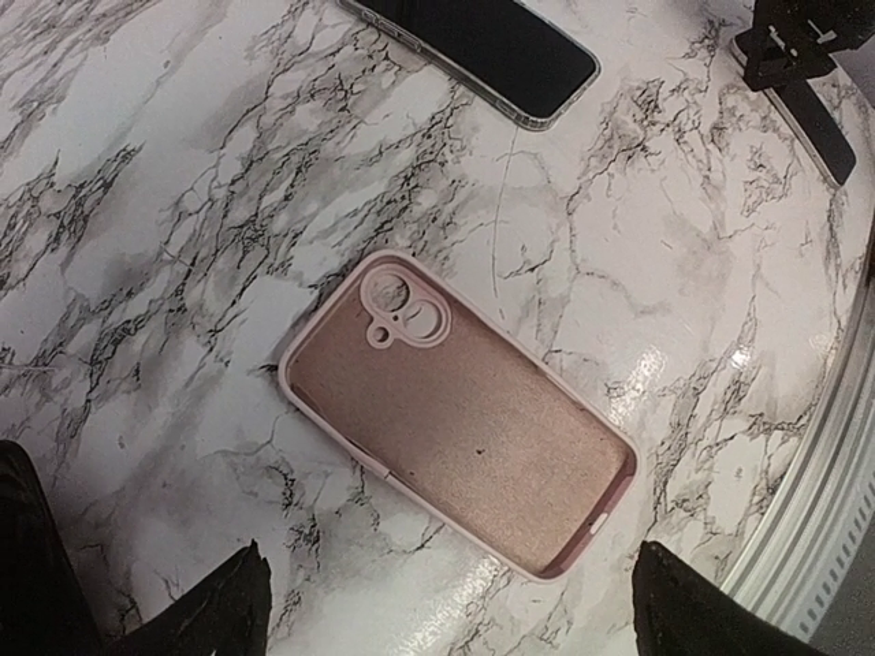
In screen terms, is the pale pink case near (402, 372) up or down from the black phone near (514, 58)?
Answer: down
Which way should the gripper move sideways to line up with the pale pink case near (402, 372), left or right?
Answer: left
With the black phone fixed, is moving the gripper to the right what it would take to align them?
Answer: Yes
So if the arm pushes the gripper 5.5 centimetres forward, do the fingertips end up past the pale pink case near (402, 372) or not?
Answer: No
